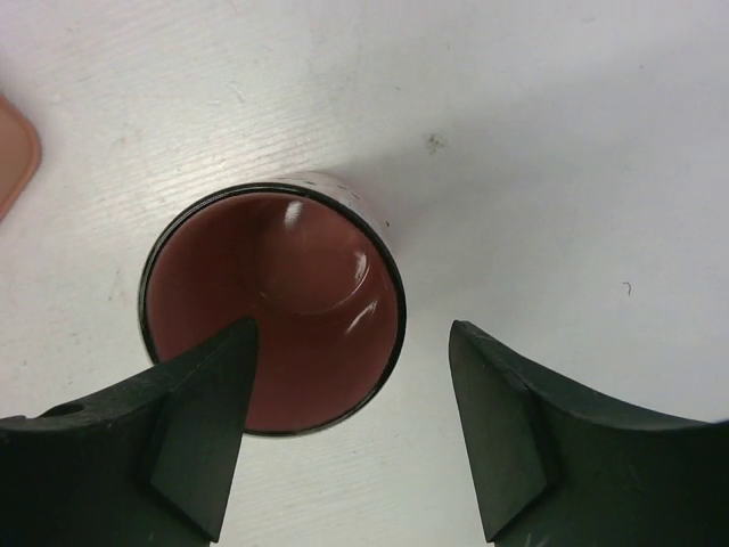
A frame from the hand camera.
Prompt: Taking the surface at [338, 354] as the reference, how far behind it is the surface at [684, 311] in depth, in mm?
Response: 71

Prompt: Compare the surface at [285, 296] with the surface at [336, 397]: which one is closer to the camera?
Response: surface at [336, 397]

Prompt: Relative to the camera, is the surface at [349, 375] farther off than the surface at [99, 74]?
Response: no

